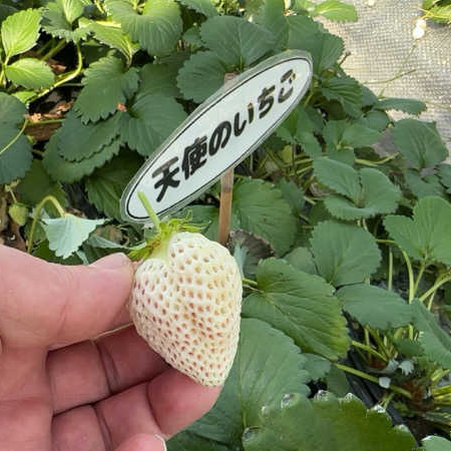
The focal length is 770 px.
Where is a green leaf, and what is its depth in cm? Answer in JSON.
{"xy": [252, 384], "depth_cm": 33.8}
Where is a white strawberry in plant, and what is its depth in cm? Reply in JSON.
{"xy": [188, 300], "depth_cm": 27.5}
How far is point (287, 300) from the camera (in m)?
0.394
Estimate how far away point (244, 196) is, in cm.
47.3
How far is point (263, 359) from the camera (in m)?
0.344
